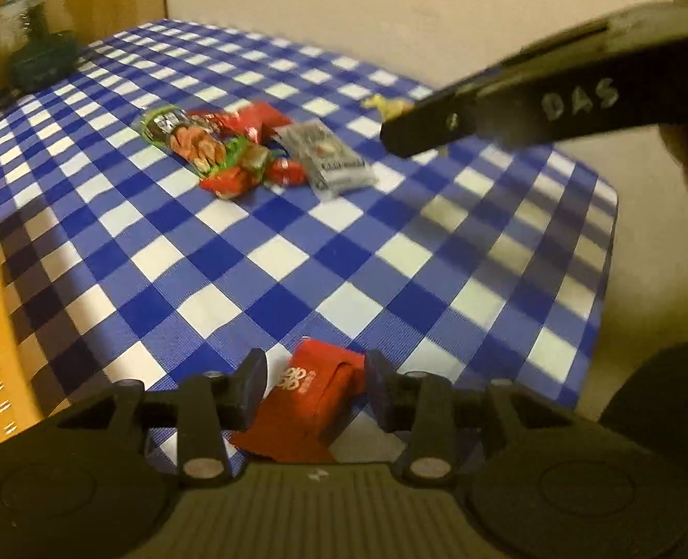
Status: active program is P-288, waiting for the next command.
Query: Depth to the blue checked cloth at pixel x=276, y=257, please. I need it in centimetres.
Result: 23.1 cm
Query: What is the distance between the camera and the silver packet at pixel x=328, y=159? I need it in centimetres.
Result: 26.2 cm
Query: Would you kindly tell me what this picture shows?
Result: It shows a black gripper at a red packet on a blue and white checked tablecloth, with more colourful packets further back and a black bar coming in from the right.
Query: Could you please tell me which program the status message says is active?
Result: The active program is P-288.
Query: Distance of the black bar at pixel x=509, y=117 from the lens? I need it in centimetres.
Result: 8.8 cm
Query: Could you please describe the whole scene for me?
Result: A table covered with a blue and white checked cloth has a small pile of colourful wrapped packets on it, including red, green and silver ones. A red packet sits by itself nearer the camera, between the two black fingers of a gripper. A black bar with pale lettering reaches in from the upper right, and part of something orange shows at the left edge.
